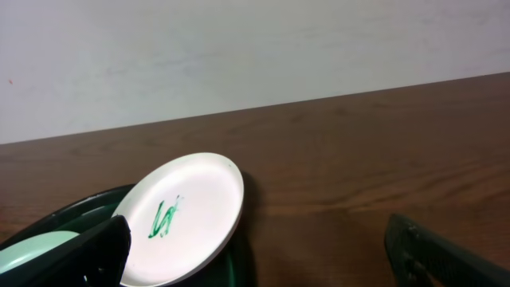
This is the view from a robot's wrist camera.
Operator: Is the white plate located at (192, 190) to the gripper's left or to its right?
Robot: Left
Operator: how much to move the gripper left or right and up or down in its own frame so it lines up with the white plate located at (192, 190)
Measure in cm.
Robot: Left by 9 cm, down by 14 cm
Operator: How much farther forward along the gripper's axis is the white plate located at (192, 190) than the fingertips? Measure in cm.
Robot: Roughly 23 cm
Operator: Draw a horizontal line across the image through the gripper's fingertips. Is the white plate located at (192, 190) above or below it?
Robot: Above
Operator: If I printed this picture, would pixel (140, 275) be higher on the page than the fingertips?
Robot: No
